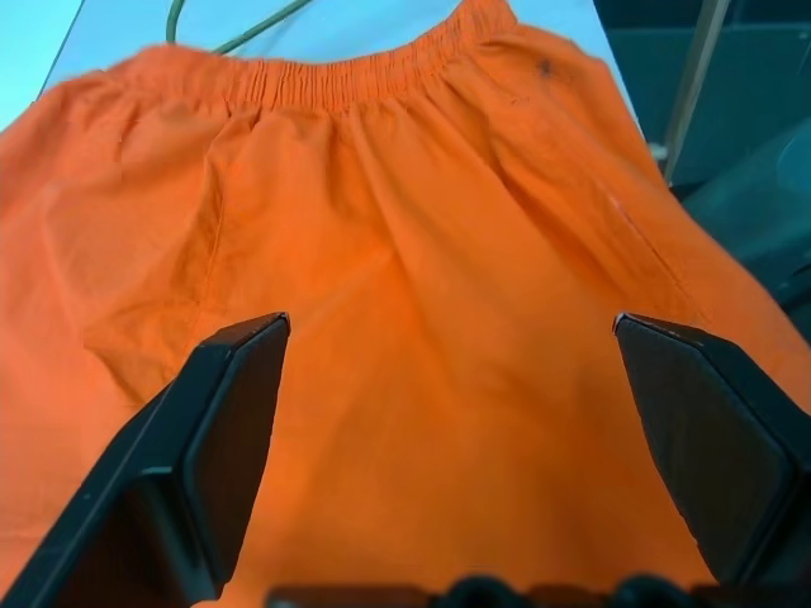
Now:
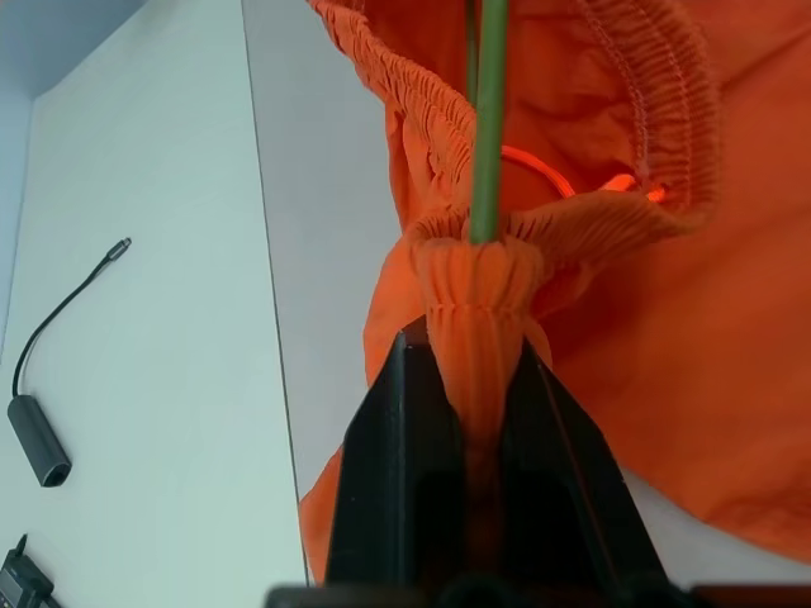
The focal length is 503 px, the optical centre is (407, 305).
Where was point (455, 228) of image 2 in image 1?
moved
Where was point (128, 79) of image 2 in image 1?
out of view
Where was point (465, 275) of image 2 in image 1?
moved
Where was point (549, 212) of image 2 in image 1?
moved
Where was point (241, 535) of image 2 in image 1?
out of view
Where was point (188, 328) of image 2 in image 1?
out of view
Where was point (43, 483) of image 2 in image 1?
out of view
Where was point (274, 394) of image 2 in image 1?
out of view
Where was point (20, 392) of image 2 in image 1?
out of view
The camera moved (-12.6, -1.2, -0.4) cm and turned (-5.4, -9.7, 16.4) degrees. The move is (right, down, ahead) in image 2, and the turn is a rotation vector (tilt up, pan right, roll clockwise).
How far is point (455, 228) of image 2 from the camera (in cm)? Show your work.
Same point in image 1: it moved, so can't triangulate
Depth ≈ 7.4 cm
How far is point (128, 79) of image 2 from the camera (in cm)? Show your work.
Same point in image 1: out of view, so can't triangulate
Depth ≈ 56.5 cm
